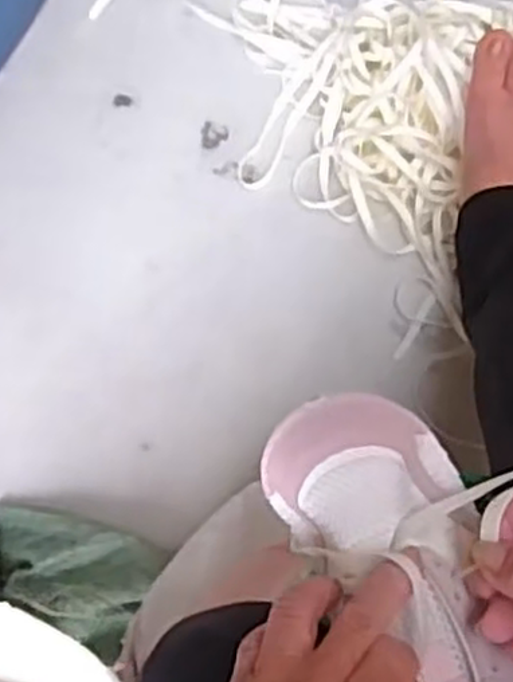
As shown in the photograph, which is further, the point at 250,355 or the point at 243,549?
the point at 250,355

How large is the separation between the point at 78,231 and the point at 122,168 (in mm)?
70

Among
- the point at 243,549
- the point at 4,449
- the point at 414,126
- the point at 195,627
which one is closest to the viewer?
the point at 195,627

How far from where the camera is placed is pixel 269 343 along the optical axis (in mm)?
804

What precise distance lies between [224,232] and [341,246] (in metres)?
0.107

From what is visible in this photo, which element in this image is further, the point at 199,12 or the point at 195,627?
the point at 199,12

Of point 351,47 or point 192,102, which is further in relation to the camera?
point 192,102

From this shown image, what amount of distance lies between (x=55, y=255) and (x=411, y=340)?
336 mm

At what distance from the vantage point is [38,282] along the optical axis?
2.860 ft

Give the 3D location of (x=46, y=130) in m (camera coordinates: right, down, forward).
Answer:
(-0.192, -0.192, 0.902)

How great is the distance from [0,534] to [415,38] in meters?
0.546

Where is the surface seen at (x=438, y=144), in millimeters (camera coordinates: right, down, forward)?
(150, -160, 762)

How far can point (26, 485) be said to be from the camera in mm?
831

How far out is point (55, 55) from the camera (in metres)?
0.913

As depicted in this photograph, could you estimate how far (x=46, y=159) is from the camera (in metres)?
0.895

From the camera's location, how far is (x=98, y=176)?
2.885 feet

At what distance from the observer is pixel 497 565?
36.1 centimetres

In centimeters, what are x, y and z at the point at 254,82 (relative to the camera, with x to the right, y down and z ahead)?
(0.0, -23.0, 85.6)

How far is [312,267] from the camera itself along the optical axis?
2.646 ft

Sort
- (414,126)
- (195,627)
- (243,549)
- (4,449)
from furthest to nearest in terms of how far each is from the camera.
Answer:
(4,449) → (414,126) → (243,549) → (195,627)

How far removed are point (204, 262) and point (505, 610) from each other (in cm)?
52.7

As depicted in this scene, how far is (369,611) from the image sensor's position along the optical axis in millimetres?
350

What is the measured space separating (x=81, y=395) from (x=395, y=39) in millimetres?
407
